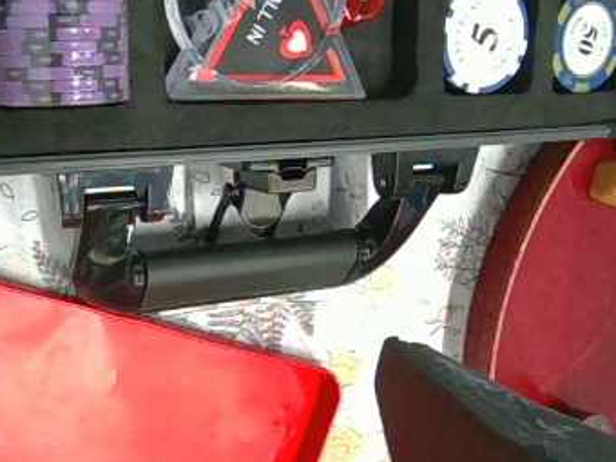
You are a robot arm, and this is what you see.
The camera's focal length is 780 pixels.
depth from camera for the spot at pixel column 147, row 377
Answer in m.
Close to 0.30 m.
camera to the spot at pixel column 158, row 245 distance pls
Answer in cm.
29 cm from the camera.
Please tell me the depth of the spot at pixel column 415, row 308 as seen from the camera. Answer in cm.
I'd estimate 37 cm.
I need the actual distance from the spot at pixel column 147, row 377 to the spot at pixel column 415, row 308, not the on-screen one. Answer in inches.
5 in
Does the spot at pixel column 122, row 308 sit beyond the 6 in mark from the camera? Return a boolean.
True
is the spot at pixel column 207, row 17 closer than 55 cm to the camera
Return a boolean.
True
